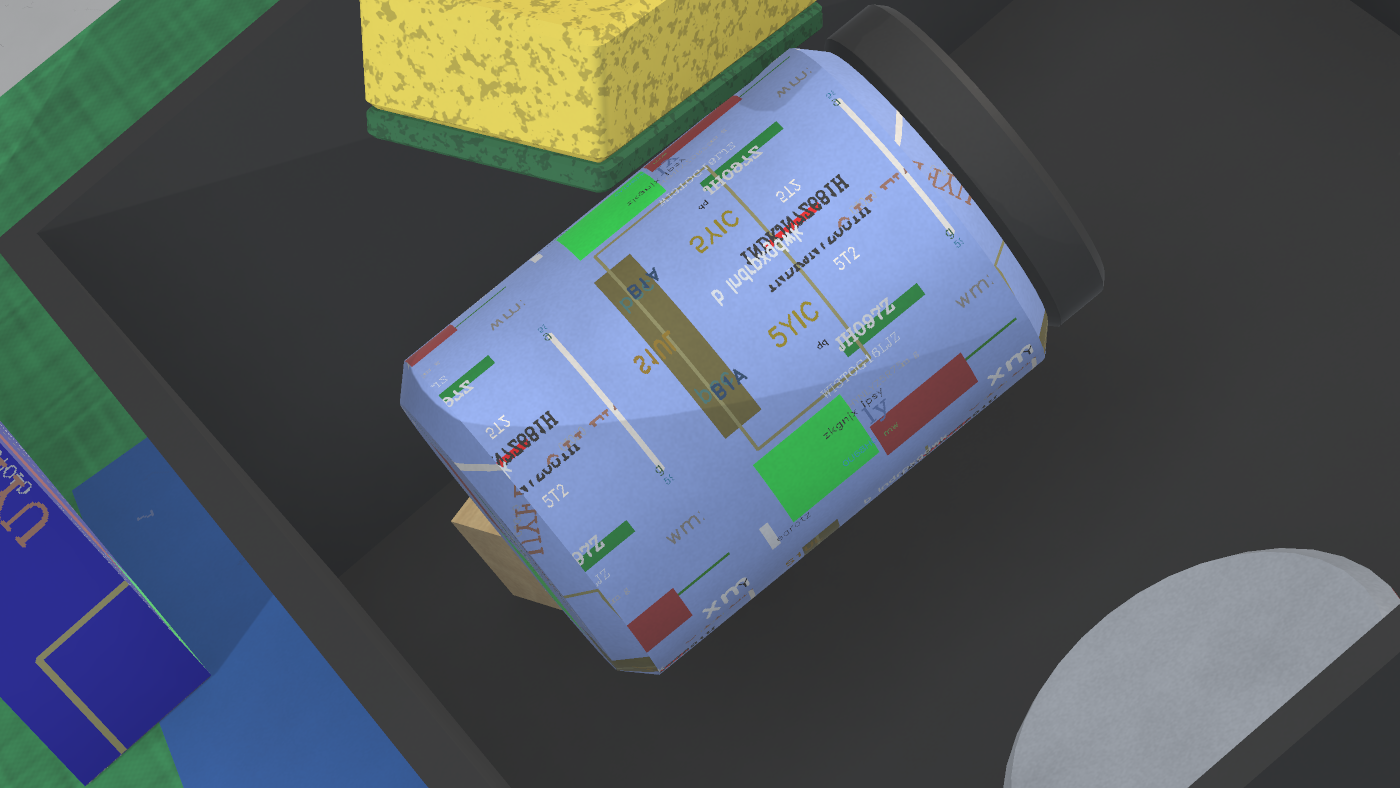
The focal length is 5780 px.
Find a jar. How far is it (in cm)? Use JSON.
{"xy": [753, 336], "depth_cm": 112.1}
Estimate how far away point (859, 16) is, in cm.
115.7
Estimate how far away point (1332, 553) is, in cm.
111.6
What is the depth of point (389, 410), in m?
1.265
